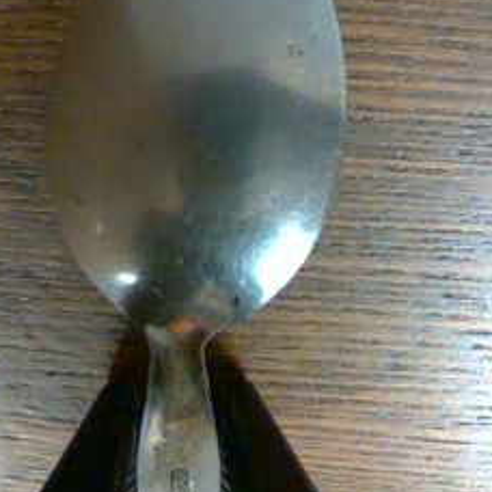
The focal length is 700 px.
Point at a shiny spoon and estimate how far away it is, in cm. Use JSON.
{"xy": [199, 96], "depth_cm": 7.0}
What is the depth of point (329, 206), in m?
0.08
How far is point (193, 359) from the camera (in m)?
0.09
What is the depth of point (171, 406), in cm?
9.1
